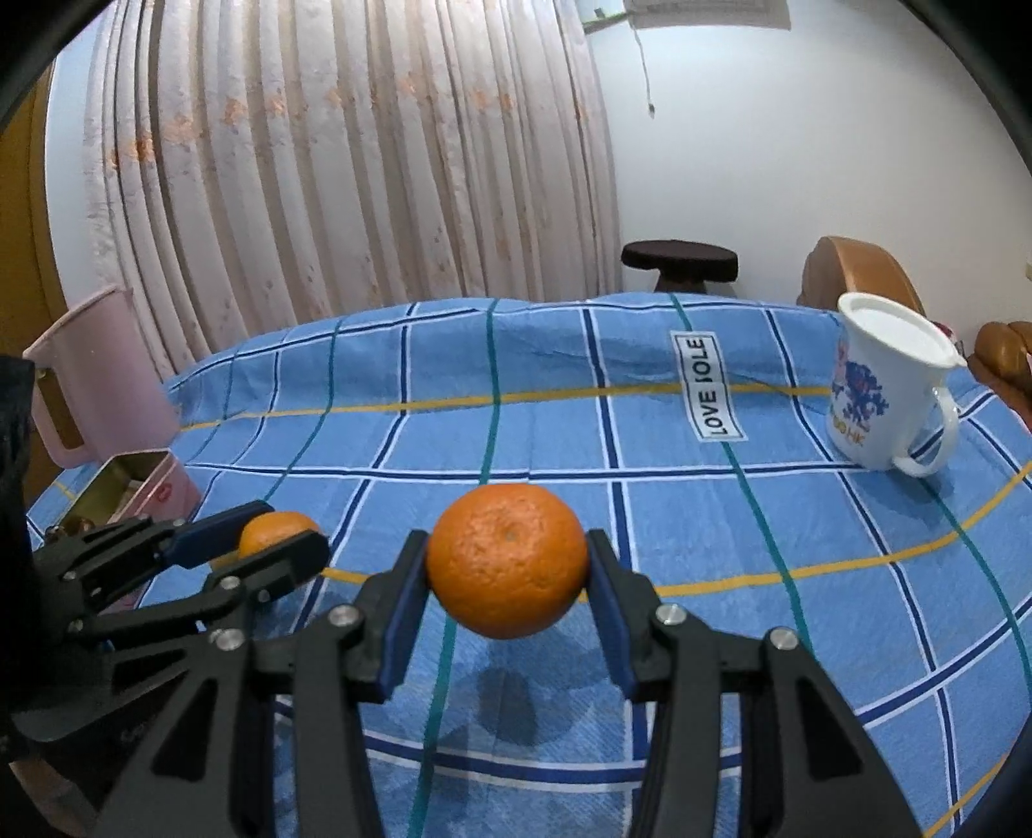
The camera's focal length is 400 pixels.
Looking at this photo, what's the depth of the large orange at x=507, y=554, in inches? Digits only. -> 3.8
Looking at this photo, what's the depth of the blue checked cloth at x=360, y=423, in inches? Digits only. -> 12.0
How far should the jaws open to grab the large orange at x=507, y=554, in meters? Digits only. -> 0.044
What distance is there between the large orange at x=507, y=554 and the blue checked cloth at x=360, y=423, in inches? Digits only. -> 9.5
